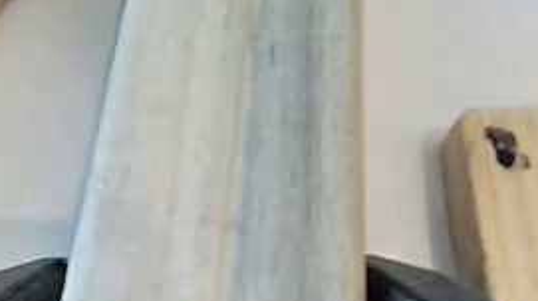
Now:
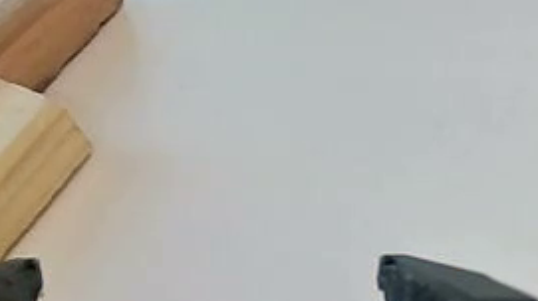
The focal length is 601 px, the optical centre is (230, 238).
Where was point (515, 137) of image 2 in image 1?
out of view
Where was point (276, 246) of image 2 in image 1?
[458, 19]
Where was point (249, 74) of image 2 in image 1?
out of view
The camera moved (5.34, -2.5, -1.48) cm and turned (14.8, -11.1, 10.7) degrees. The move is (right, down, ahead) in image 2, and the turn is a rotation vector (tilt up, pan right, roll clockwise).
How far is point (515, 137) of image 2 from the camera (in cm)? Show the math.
Match in image 1: out of view, so can't triangulate
Estimated depth ≈ 13.9 cm
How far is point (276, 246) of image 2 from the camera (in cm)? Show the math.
Match in image 1: (458, 19)
Lens distortion: small
With the camera's turn undone = (458, 19) rotated by (-14.8, 11.1, -10.7) degrees = (548, 122)
Disparity in x = 548 − 276 = 272 px
Pixels from centre = 548 − 230 = 318 px
Depth = (focal length × move right − pixels from centre × move ahead) ÷ disparity = (601 × 5.34 − 318 × (-1.48)) ÷ 272 = (3209.34 − (-470.64)) ÷ 272 = 3679.98 ÷ 272 = 13.5 cm
